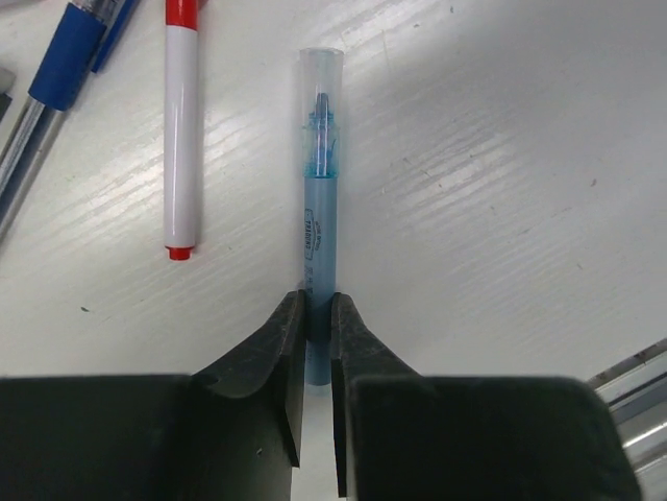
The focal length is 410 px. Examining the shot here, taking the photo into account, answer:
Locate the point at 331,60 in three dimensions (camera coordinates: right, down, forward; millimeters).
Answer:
(-1, -62, 129)

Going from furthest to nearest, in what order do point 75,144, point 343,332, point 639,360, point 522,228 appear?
point 639,360, point 522,228, point 75,144, point 343,332

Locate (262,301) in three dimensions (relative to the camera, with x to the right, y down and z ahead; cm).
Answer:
(-2.7, 1.6, 15.0)

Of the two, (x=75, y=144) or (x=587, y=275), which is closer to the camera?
(x=75, y=144)

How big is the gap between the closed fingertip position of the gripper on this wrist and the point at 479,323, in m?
0.06

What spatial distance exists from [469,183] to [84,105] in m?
0.13

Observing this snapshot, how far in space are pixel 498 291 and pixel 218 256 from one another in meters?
0.11

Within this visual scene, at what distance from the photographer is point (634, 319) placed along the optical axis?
165 mm

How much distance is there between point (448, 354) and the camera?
162 millimetres

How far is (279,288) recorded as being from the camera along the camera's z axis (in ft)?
0.49

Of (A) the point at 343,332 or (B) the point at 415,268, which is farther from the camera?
(B) the point at 415,268

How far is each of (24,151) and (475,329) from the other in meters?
0.17

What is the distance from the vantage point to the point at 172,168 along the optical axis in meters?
0.13

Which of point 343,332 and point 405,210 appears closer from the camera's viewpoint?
point 343,332

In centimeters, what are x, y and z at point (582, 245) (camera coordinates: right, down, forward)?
(9.4, -0.4, 15.5)

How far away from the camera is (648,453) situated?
0.19 meters

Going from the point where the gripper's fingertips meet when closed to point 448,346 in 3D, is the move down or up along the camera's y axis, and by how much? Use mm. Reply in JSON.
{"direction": "down", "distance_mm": 19}

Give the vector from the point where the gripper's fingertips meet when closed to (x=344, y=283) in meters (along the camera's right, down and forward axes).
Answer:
(0.009, -0.006, 0.001)

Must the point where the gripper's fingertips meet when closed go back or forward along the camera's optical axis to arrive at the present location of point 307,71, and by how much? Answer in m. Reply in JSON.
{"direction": "back", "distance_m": 0.020}

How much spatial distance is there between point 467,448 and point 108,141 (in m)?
0.14

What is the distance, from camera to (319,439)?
6.64 inches

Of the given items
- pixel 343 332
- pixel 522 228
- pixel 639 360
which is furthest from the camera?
pixel 639 360

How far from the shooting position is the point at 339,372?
0.08m

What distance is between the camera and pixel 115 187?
0.13 meters

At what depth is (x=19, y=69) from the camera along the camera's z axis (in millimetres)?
123

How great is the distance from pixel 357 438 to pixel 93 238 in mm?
138
